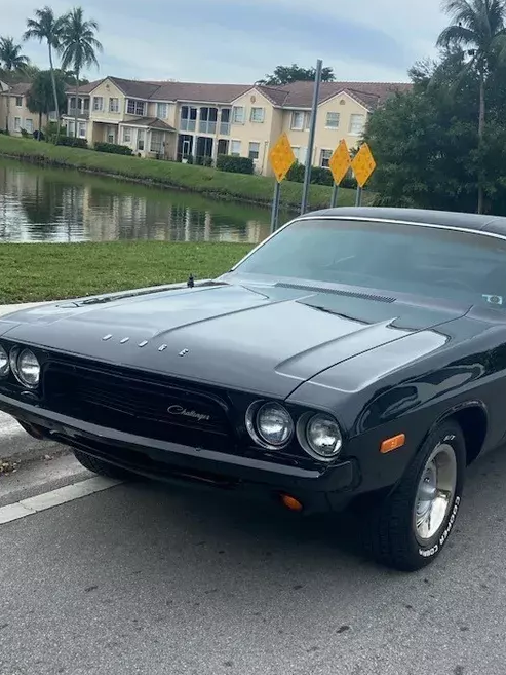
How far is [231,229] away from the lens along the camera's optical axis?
32.7m

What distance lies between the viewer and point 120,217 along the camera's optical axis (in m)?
32.2

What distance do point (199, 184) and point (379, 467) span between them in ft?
192

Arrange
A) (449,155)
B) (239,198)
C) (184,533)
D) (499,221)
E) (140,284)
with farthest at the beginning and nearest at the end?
1. (239,198)
2. (449,155)
3. (140,284)
4. (499,221)
5. (184,533)

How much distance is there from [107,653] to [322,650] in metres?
0.79

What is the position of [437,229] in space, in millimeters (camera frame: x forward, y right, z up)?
(5099, 1047, 606)

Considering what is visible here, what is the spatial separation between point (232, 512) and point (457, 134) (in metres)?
42.2

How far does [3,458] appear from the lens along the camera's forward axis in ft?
16.3

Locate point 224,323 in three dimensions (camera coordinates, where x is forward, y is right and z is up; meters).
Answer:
(3.87, -0.12, 0.06)

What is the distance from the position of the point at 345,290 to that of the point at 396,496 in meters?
1.41

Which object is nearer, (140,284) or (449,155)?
(140,284)

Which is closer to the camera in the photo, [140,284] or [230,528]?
[230,528]

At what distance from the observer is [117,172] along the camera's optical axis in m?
66.2

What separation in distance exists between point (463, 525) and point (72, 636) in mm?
2260

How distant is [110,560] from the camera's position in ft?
12.6

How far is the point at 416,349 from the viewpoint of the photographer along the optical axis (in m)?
3.70

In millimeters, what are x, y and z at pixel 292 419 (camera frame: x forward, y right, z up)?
(3199, 141, -296)

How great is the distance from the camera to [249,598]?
359 cm

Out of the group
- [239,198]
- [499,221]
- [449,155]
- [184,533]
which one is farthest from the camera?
[239,198]

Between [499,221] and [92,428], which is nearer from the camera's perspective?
[92,428]

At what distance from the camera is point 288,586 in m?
3.72

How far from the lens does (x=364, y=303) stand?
445 cm

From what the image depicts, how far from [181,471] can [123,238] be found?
68.2 ft
